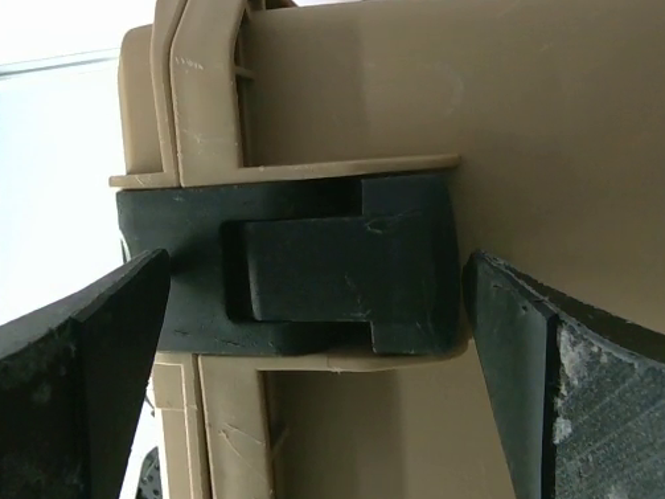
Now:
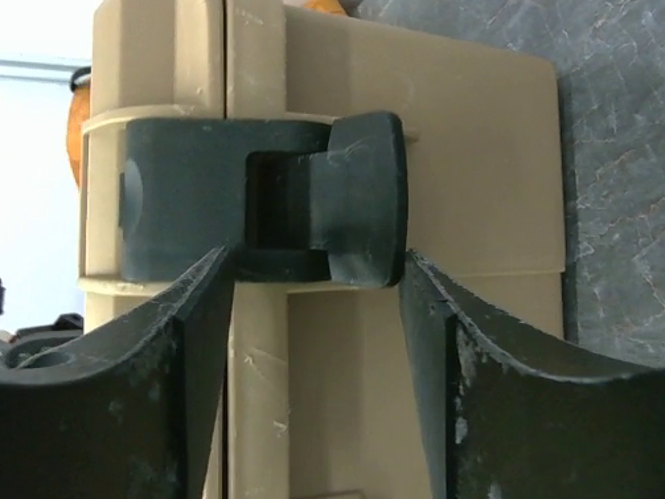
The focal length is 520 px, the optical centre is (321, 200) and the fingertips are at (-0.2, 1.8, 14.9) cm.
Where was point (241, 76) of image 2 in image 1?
[186, 134]
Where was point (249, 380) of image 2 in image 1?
[224, 455]
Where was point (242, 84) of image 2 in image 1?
[189, 144]
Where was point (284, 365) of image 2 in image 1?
[260, 445]
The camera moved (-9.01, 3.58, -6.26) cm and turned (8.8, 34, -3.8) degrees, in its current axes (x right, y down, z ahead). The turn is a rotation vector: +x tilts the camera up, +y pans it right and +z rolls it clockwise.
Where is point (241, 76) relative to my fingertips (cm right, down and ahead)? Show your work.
Match in image 1: (186, 134)
Lens distortion: small
With the camera's turn undone = (186, 134) rotated by (-8.8, -34, 3.8) degrees = (-258, 179)
Disparity in x = -258 - 241 = -499 px
Pixels from centre = -258 - 321 = -579 px
Depth = (focal length × move right - pixels from centre × move ahead) / disparity = (520 × (-9.01) - (-579) × (-6.26)) / (-499) = (-4685.2 - 3624.54) / (-499) = -8309.74 / (-499) = 16.7 cm
Right of the camera = (x - centre x) × depth / focal length = (241 - 321) × 16.7 / 520 = -2.6 cm
Down from the camera = (y - centre y) × depth / focal length = (76 - 200) × 16.7 / 520 = -4.0 cm
From the fingertips = (right, down, depth) - fingertips = (-2.6, -4.0, 16.7) - (-0.2, 1.8, 14.9) = (-2.4, -5.8, 1.8) cm
Between the fingers? no
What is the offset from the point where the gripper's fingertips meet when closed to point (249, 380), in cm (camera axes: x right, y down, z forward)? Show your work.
Match in image 1: (224, 455)
Lens distortion: small
With the camera's turn undone = (224, 455) rotated by (-8.8, -34, 3.8) degrees = (-272, 682)
Disparity in x = -272 - 249 = -521 px
Pixels from centre = -272 - 321 = -593 px
Depth = (focal length × move right - pixels from centre × move ahead) / disparity = (520 × (-9.01) - (-593) × (-6.26)) / (-521) = (-4685.2 - 3712.18) / (-521) = -8397.38 / (-521) = 16.1 cm
Right of the camera = (x - centre x) × depth / focal length = (249 - 321) × 16.1 / 520 = -2.2 cm
Down from the camera = (y - centre y) × depth / focal length = (380 - 200) × 16.1 / 520 = 5.6 cm
From the fingertips = (right, down, depth) - fingertips = (-2.2, 5.6, 16.1) - (-0.2, 1.8, 14.9) = (-2.0, 3.8, 1.2) cm
Between the fingers? no
